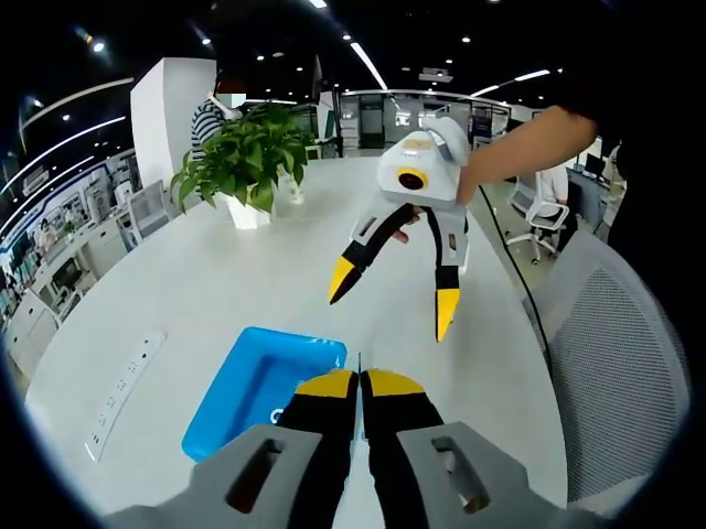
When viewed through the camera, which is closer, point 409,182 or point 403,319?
point 409,182

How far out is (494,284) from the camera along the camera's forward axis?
1.159 feet

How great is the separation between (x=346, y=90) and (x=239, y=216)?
6016 mm

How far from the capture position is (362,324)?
30.9 centimetres

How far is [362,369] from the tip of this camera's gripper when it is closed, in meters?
0.15

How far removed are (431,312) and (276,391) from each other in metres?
0.23

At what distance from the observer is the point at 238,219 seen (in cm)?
59.1

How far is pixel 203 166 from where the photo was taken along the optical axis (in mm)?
431

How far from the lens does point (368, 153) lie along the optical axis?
5338 millimetres

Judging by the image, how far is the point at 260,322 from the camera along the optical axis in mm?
316

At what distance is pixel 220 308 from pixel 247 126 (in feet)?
1.45

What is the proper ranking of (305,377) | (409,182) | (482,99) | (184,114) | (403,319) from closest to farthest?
(409,182), (305,377), (403,319), (184,114), (482,99)

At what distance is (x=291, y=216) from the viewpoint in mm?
653

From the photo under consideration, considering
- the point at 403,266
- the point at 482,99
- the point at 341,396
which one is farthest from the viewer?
the point at 482,99

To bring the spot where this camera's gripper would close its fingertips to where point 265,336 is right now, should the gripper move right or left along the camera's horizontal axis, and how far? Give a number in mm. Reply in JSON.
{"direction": "left", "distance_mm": 107}

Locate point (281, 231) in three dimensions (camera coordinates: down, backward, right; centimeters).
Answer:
(-8.5, -57.0, -19.3)

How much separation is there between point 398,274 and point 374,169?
0.94 meters

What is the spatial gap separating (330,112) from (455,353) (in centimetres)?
184.8

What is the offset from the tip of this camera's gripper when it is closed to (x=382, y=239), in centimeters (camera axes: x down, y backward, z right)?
(-8.5, -12.5, 2.2)

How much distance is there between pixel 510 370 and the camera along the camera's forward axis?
21.9 centimetres

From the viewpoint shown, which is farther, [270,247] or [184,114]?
[184,114]

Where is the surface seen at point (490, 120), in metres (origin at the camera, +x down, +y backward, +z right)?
(-3.552, -4.220, 3.253)

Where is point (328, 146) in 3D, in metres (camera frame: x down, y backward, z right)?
(-1.000, -1.763, -0.245)

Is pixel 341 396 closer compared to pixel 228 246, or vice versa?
pixel 341 396

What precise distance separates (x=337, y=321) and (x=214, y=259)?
1.174 ft

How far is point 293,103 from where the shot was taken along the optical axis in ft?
14.19

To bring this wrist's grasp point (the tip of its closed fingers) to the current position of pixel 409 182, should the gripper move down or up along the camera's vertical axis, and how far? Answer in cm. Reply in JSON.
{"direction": "up", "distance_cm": 13.0}
